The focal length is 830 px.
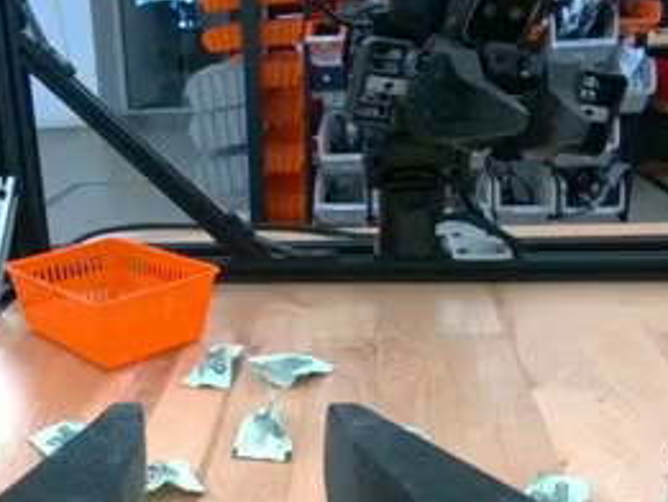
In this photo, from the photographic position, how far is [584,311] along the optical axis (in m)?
0.691

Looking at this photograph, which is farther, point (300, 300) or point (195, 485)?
point (300, 300)

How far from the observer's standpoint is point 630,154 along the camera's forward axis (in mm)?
2321

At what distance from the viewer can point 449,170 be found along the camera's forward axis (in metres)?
0.743

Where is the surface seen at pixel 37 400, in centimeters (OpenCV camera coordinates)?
(-20.0, 10.1, 52.9)

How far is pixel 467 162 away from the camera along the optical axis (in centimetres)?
74.9

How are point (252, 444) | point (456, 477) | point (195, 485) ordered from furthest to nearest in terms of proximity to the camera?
point (252, 444), point (195, 485), point (456, 477)

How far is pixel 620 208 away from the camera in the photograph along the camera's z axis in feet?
7.748

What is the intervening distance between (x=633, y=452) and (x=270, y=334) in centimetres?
26.9

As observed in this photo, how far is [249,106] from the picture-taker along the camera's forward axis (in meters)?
2.558

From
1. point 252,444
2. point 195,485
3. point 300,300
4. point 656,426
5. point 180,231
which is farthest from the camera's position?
point 180,231

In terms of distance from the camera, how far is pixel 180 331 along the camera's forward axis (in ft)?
2.007

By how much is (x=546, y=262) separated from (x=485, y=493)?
689 millimetres

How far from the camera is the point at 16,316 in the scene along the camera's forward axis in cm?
69.0

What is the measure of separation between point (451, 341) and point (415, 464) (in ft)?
1.802

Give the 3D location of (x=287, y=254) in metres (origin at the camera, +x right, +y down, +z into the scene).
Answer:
(-0.045, 0.004, 0.761)

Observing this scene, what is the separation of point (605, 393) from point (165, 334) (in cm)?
29.4

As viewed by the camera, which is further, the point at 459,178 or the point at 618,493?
the point at 459,178

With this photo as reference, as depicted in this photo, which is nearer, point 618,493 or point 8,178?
point 618,493

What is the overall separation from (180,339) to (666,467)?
0.323m

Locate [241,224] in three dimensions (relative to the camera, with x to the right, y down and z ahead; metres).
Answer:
(-0.087, -0.024, 0.764)

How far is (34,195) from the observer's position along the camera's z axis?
76.6cm

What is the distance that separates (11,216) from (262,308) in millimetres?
256
